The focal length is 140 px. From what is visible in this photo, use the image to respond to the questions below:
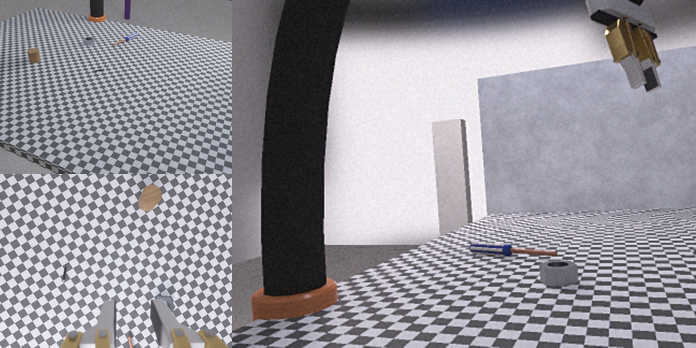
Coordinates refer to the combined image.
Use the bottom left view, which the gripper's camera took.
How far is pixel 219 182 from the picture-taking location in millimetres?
337

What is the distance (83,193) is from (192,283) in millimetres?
324

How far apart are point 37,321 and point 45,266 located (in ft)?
0.41

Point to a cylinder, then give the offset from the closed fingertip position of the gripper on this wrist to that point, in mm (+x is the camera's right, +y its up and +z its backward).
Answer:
(149, 197), offset (56, 164, -182)

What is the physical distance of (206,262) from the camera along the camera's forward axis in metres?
0.34

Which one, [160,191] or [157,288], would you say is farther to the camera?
[157,288]

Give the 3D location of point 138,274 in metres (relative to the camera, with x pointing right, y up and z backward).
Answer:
(0.051, -0.030, -0.329)

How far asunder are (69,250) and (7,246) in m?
0.13

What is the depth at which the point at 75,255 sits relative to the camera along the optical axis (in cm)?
32.2

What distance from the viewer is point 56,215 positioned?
32.0cm

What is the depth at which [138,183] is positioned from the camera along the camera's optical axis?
32.8cm

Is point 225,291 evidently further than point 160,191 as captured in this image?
Yes

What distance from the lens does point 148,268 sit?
330 mm

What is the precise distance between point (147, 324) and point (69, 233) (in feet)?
0.90

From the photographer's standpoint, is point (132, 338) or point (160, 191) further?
point (132, 338)

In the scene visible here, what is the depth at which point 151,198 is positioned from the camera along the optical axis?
290 mm

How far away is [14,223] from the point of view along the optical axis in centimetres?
31.6

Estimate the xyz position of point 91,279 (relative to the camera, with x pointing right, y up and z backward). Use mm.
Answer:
(-55, -42, -324)

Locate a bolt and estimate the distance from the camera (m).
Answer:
(64,274), 0.316 m
